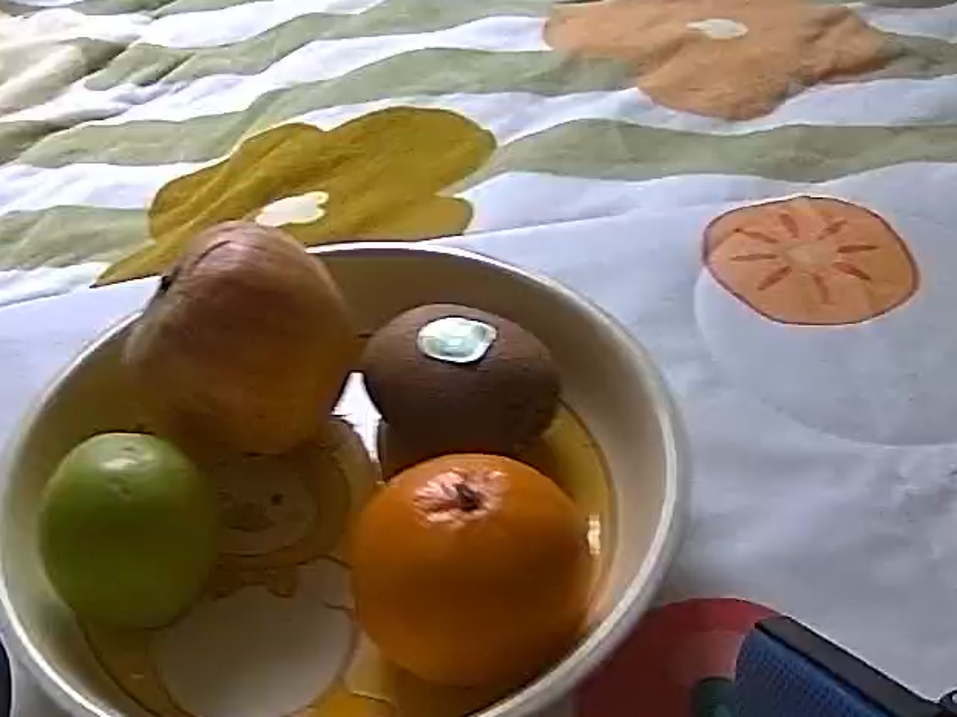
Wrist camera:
The real-world distance between the kiwi near column 462, row 377 and the apple near column 246, row 338 is approximately sixty-two millimetres.
The direct distance between the green fruit near column 125, row 531 and the flowered quilt near column 392, row 76 works out to six hundred seventy-seven millimetres.
In the real scene, the cloth near column 902, row 477 and the cream bowl near column 647, row 446 are separated by eighty-seven millimetres, point to point.
The real-world width of the green fruit near column 125, row 531 is close to forty-nine millimetres.
